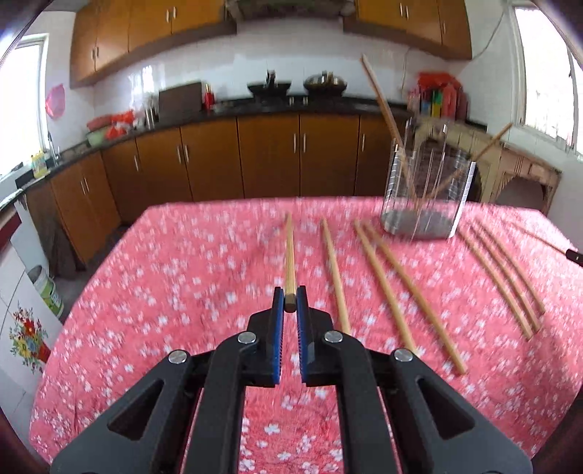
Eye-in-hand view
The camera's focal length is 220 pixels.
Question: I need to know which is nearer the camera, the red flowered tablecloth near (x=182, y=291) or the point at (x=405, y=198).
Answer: The red flowered tablecloth near (x=182, y=291)

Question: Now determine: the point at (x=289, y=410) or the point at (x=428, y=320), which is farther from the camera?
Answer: The point at (x=428, y=320)

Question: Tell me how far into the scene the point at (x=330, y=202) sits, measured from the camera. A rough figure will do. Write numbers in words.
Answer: Four hundred four millimetres

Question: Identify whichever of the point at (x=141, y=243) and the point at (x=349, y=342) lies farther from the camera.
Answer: The point at (x=141, y=243)

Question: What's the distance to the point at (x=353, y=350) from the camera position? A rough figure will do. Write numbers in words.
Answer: Sixty-nine millimetres

